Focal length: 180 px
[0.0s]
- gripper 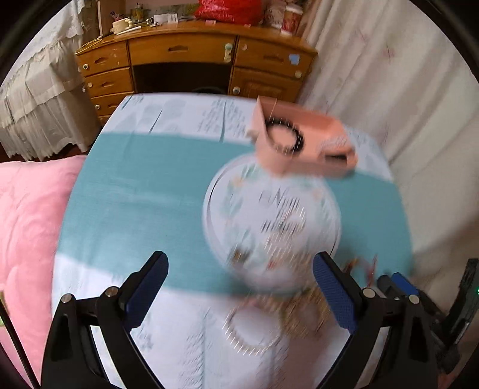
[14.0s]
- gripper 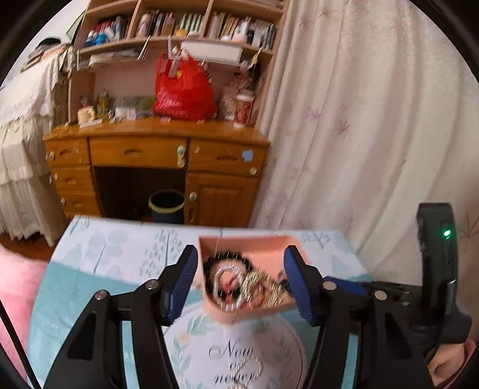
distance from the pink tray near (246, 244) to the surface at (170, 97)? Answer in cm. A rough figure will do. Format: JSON {"estimate_cm": 76}
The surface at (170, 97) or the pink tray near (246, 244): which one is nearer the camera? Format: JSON {"estimate": "pink tray near (246, 244)"}
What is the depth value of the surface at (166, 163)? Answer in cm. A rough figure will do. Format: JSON {"estimate_cm": 74}
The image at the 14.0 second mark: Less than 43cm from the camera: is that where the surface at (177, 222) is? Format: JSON {"estimate": false}
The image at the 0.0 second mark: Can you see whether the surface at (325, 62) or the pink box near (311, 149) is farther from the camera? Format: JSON {"estimate": "surface at (325, 62)"}
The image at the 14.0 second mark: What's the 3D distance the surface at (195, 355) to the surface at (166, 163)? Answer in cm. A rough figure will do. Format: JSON {"estimate_cm": 72}
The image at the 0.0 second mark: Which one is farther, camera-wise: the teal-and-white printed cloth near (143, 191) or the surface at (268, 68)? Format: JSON {"estimate": "surface at (268, 68)"}
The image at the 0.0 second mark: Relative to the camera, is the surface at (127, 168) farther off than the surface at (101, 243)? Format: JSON {"estimate": true}
